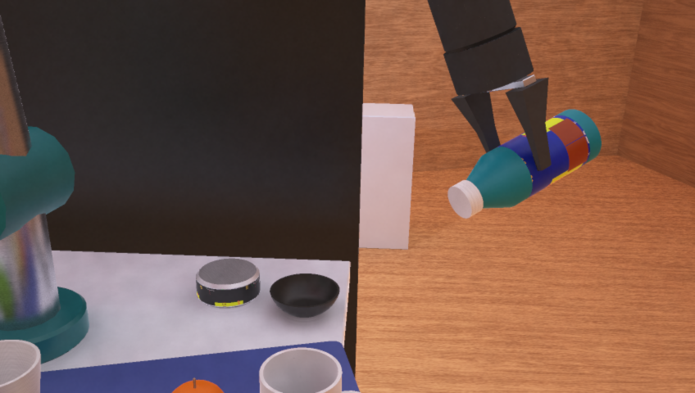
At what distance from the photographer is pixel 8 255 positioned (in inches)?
27.32

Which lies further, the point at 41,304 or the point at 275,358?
the point at 41,304

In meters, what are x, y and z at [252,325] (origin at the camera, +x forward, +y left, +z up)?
(0.808, 0.120, -0.162)

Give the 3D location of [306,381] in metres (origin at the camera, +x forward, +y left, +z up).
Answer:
(0.572, 0.036, -0.165)

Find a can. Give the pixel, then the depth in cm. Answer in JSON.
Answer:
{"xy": [228, 283], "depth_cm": 83.6}

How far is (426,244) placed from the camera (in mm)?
2735

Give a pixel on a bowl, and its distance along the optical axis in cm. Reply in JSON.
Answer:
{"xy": [304, 294], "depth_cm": 87.1}

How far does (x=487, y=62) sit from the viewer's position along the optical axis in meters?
0.52

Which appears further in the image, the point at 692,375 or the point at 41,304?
the point at 692,375

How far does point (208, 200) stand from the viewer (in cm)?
111.9

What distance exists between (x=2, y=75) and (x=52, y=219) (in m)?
0.55

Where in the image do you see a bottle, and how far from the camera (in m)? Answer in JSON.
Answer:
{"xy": [518, 168], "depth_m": 0.540}

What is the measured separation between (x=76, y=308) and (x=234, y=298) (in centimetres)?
19.0

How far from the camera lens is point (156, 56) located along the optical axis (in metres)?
1.03

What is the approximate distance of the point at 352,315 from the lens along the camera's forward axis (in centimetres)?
118.8

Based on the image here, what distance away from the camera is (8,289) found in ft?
2.32

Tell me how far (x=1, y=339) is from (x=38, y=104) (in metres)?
0.50

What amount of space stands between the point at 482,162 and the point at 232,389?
36.2cm

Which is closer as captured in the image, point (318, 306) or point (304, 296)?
point (318, 306)

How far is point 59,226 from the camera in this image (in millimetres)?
1150
